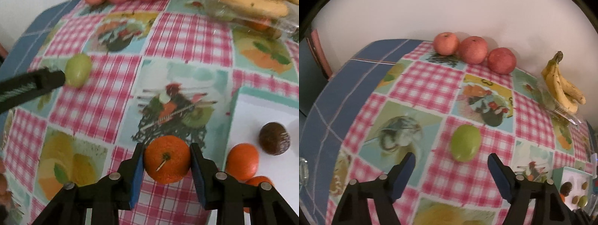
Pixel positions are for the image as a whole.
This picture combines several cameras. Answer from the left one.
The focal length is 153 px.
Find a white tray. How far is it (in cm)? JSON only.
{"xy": [291, 111], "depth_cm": 14.7}
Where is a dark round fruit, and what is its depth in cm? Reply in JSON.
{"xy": [275, 138], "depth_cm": 12.0}
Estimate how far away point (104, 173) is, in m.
0.150
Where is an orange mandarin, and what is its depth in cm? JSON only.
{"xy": [167, 162], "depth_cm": 9.8}
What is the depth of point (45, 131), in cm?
17.5
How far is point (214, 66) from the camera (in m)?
0.185
